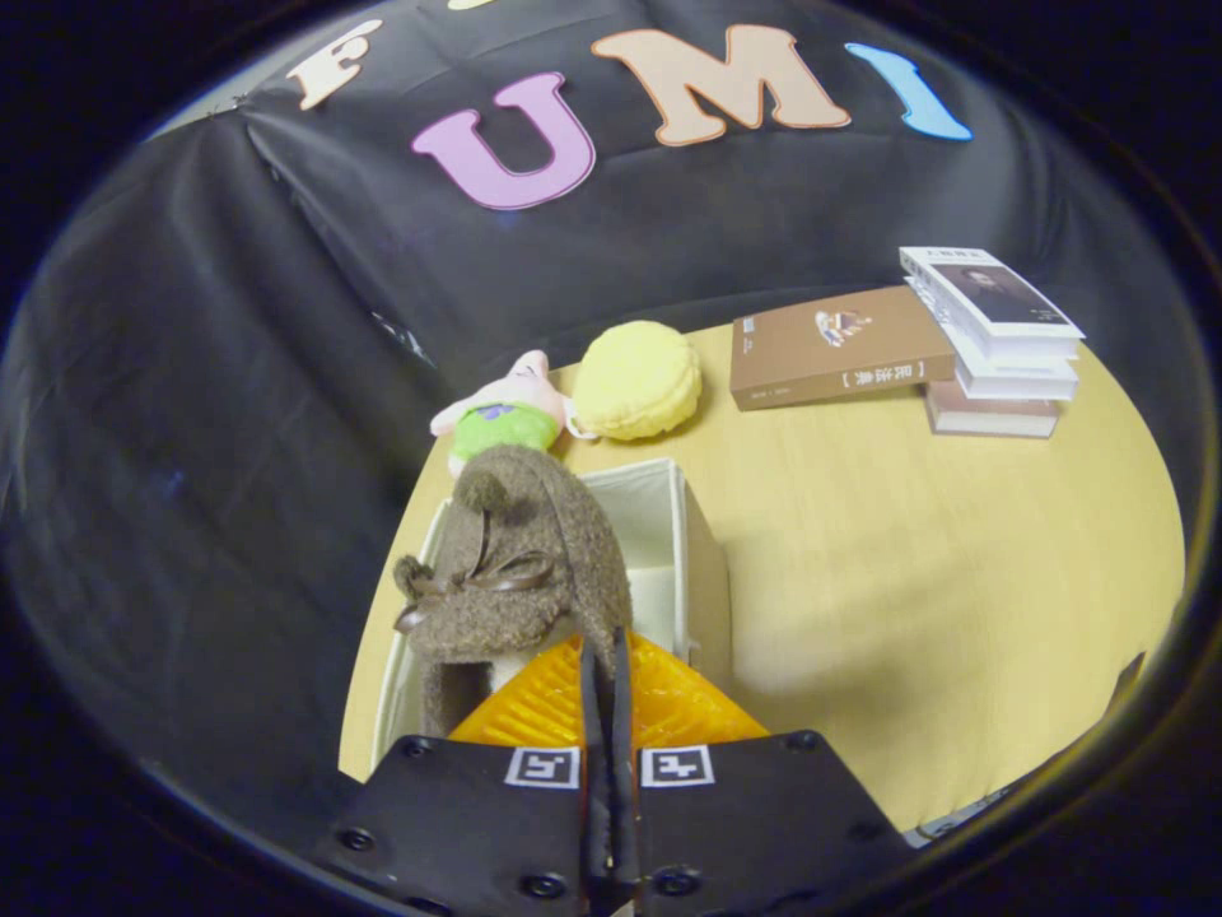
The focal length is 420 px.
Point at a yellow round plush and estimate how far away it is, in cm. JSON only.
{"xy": [637, 386], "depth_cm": 44.7}
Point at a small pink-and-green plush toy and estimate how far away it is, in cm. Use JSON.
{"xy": [518, 412], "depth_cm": 51.2}
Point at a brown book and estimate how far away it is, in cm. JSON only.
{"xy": [858, 341], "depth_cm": 40.0}
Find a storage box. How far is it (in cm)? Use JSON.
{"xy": [643, 494], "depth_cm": 27.6}
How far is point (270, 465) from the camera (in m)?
0.495
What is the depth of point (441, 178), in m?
0.543
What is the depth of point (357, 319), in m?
0.692
